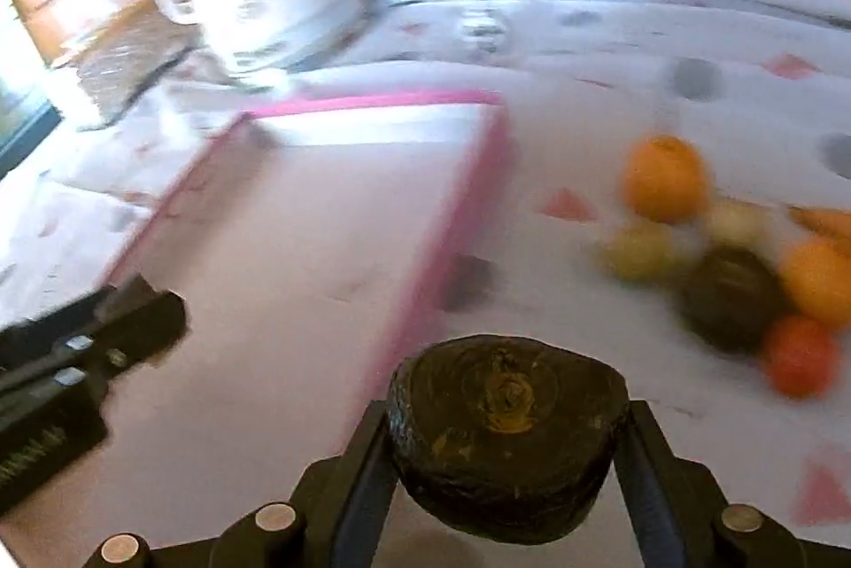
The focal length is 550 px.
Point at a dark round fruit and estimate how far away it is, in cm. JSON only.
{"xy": [506, 438], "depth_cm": 9.9}
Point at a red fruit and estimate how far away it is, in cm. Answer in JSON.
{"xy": [804, 355], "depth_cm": 16.4}
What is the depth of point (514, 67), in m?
0.323
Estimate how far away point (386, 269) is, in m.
0.239
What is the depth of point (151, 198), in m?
0.336
